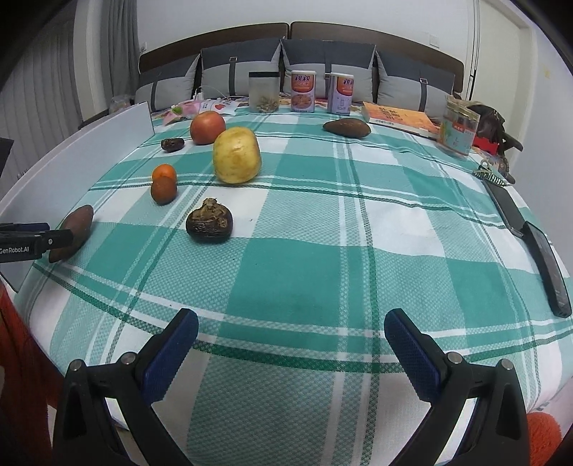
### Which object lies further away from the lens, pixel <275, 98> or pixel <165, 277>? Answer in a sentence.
Pixel <275, 98> lies farther out.

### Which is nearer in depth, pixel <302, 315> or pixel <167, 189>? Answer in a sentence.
Pixel <302, 315> is closer to the camera.

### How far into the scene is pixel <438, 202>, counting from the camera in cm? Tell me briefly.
22.8 cm from the camera.

